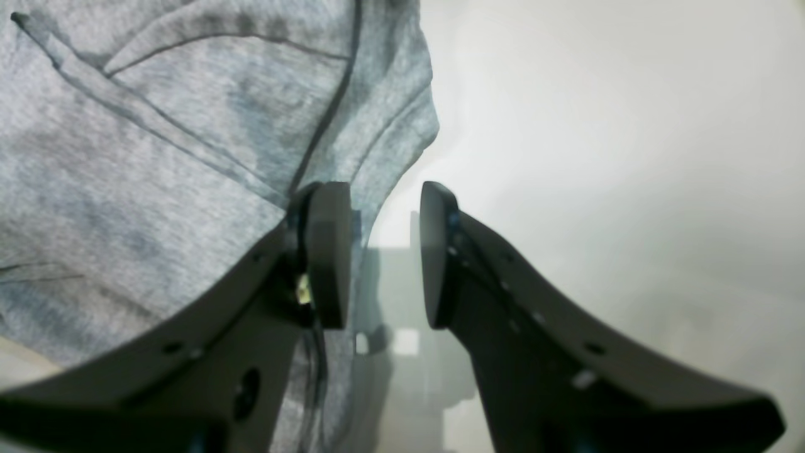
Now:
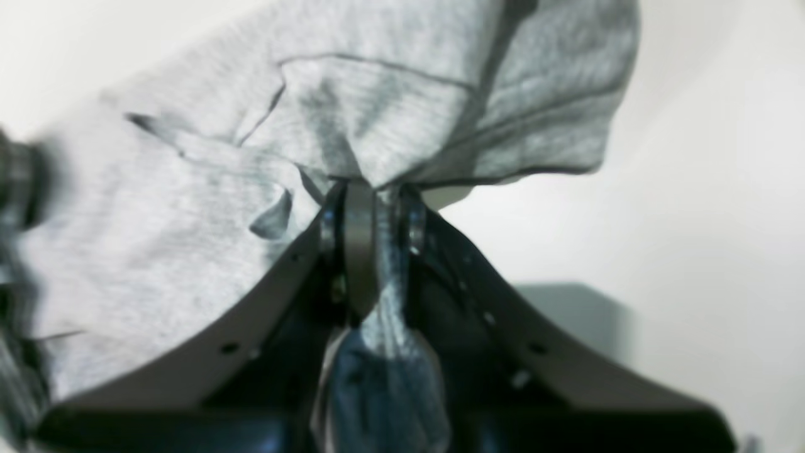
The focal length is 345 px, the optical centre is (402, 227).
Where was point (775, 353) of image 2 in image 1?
[583, 196]
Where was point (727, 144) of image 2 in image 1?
[588, 80]
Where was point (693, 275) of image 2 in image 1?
[557, 149]
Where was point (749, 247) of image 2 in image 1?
[585, 138]
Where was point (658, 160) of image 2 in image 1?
[555, 80]
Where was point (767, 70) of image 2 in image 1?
[614, 44]
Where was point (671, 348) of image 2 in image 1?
[538, 189]
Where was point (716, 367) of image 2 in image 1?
[556, 201]
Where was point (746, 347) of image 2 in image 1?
[571, 191]
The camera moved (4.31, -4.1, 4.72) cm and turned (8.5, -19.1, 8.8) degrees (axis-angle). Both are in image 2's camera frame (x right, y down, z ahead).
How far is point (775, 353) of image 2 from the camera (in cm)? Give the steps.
Same point in image 1: (583, 196)
Lens distortion: too large to triangulate
Depth by eye ≈ 8.3 cm
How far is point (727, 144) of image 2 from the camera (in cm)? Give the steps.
Same point in image 1: (588, 80)
Lens distortion: small
With the camera's turn undone = (588, 80) rotated by (-8.5, 19.1, -8.8) degrees = (726, 66)
Disparity in y = 66 − 144 = -78 px
Pixels from centre = 66 − 227 = -161 px
Depth = (focal length × move down − pixels from centre × move ahead) ÷ disparity = (345 × (-4.1) − (-161) × 4.72) ÷ (-78) = (-1414.5 − (-759.92)) ÷ (-78) = -654.58 ÷ (-78) = 8.4 cm
